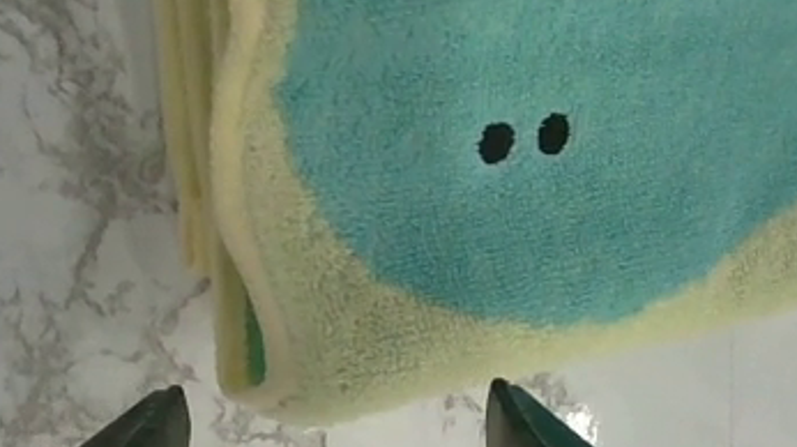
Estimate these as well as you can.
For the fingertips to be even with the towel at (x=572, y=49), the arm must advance 6.8 centimetres.
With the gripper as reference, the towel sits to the right.
